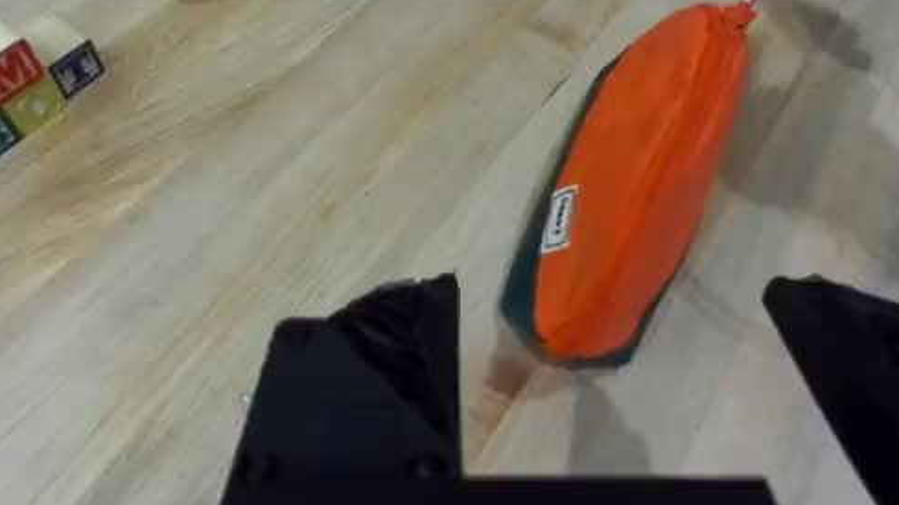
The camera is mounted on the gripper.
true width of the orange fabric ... 76 mm
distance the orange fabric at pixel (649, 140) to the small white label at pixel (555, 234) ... 68 mm
